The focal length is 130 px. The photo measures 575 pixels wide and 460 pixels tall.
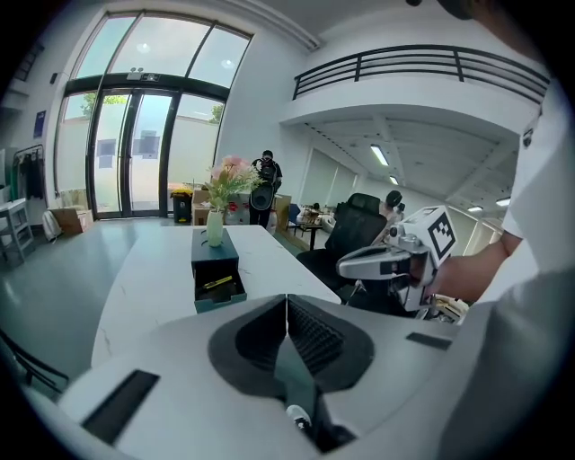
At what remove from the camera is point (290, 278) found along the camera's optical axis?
50.0 cm

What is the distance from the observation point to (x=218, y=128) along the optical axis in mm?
2223

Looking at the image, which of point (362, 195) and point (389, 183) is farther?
point (389, 183)

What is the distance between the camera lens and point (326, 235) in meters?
4.059

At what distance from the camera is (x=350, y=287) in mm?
1137

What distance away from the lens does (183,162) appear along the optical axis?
2153mm

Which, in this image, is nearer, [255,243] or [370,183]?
[255,243]

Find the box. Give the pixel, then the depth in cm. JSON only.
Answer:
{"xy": [214, 258], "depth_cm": 39.1}

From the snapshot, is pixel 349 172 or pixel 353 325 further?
pixel 349 172

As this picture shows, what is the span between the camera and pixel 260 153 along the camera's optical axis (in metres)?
2.722

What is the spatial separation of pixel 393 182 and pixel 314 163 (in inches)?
126.63

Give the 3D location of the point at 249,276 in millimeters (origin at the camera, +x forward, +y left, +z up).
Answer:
(455, 135, -167)

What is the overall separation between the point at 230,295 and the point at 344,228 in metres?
1.300

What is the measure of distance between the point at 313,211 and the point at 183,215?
11.822ft

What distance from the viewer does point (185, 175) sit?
2.290 metres

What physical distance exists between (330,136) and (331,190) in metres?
1.978

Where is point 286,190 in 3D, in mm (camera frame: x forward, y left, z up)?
(3548, 40, 1053)

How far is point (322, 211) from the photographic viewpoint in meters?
4.998
